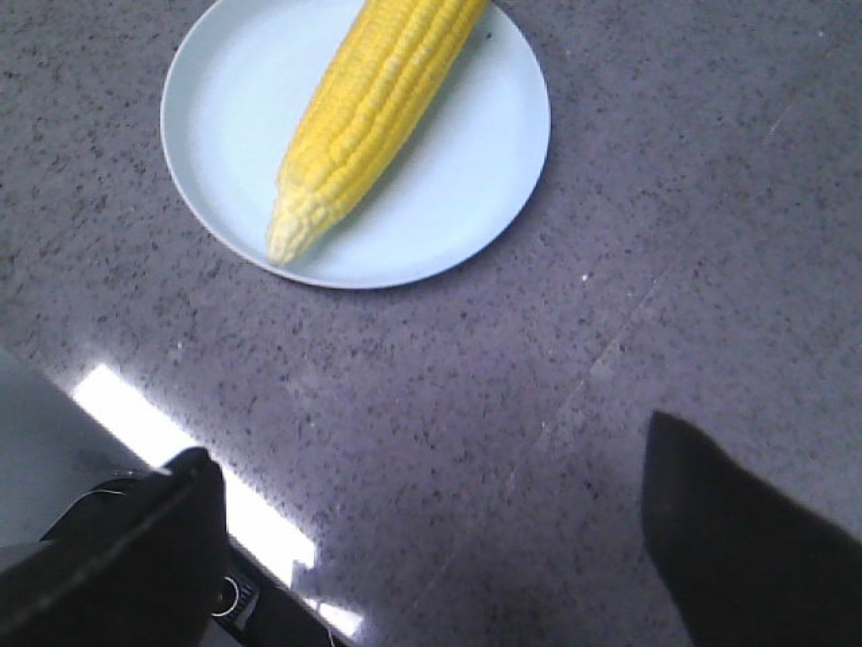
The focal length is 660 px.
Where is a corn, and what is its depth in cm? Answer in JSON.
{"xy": [387, 70], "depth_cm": 29.0}
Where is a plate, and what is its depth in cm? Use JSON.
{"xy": [249, 64], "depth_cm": 34.2}
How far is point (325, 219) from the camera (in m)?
0.293
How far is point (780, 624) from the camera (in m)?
0.078
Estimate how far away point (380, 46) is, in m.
0.291
